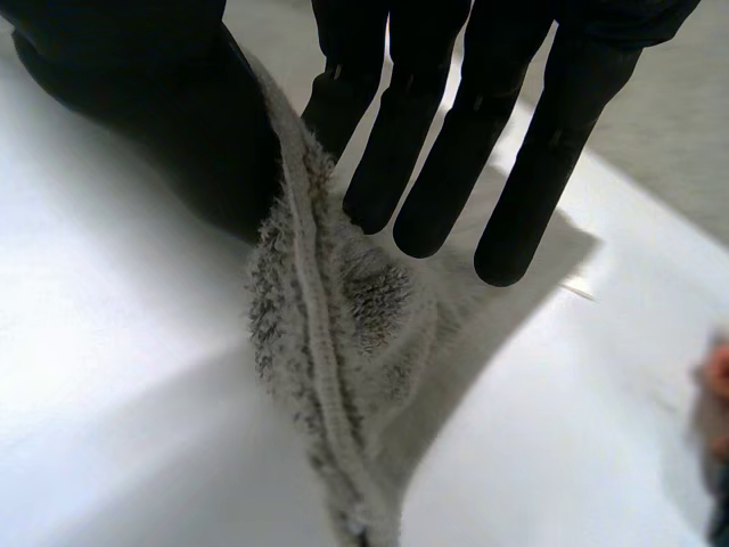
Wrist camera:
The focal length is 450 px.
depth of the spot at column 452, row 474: 0.179 m
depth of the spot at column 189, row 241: 0.201 m
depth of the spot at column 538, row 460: 0.200 m
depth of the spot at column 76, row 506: 0.130 m
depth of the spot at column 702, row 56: 0.493 m
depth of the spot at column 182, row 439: 0.150 m
